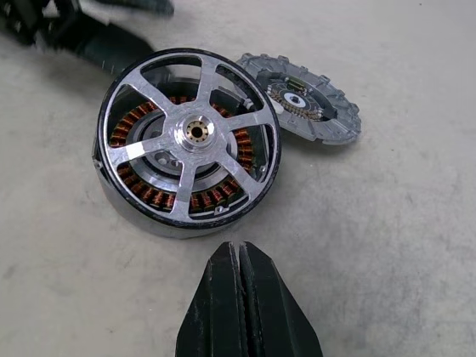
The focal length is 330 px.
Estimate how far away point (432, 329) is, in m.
0.163
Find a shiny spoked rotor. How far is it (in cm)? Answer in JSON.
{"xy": [191, 135], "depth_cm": 17.1}
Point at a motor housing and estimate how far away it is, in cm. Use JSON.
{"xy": [155, 218], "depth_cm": 15.4}
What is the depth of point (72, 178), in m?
0.185
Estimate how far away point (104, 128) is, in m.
0.162
